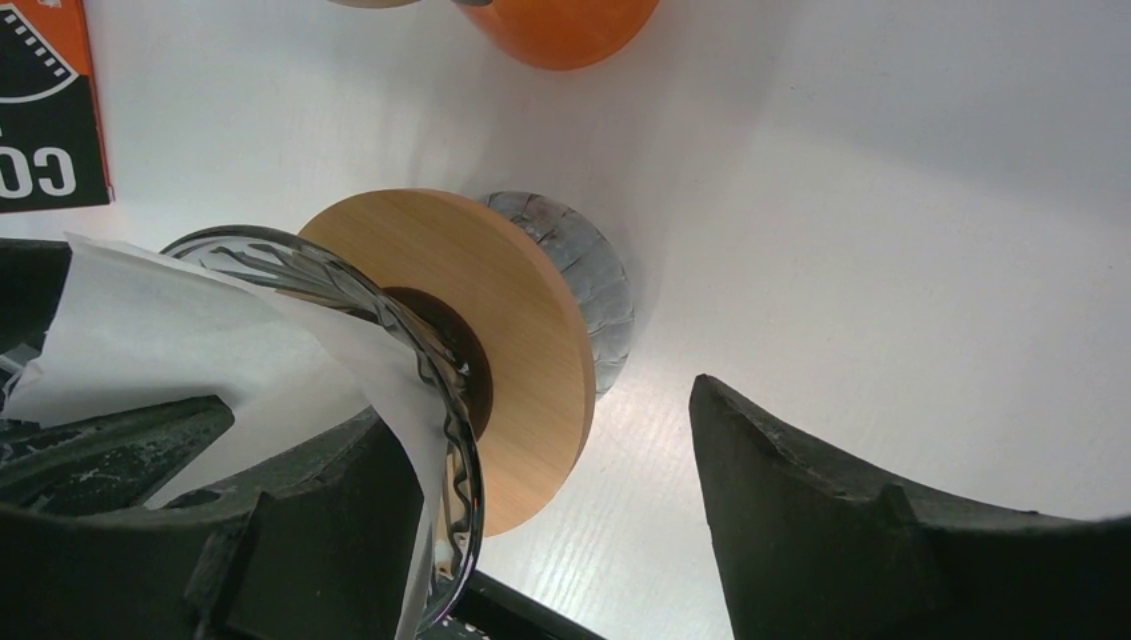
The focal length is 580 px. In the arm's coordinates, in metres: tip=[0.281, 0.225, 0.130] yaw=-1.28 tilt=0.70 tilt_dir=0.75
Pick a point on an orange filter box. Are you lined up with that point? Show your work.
Orange filter box: pixel (52, 159)
Where the gripper would land if lowered vertically: (590, 358)
Gap right in the picture ≈ -0.355 m
Gap up in the picture ≈ 0.055 m
Picture right, in the arm's axes = (cos(yaw), sin(yaw)) = (cos(-1.28), sin(-1.28)) = (0.287, -0.958)
Picture up, in the arm's axes = (-sin(yaw), cos(yaw)) = (0.958, 0.287)
Move = gap right · picture right + gap up · picture up = -0.355 · (0.287, -0.958) + 0.055 · (0.958, 0.287) = (-0.049, 0.356) m
New position = tip + move = (0.281, 0.225) + (-0.049, 0.356) = (0.232, 0.581) m
Distance to move = √((-0.049)² + 0.356²) = 0.359 m
Lined up (within 0.02 m)? 0.359 ≥ 0.02, so no
